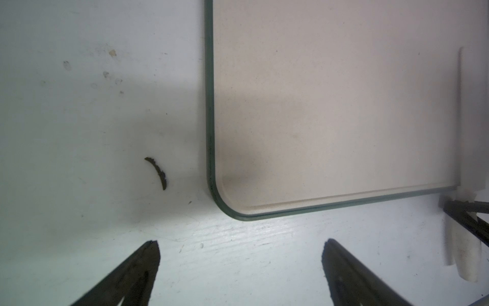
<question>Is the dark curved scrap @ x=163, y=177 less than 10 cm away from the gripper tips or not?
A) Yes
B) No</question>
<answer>A</answer>
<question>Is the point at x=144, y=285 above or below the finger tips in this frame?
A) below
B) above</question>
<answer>A</answer>
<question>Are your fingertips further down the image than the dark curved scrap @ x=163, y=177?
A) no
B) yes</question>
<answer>B</answer>
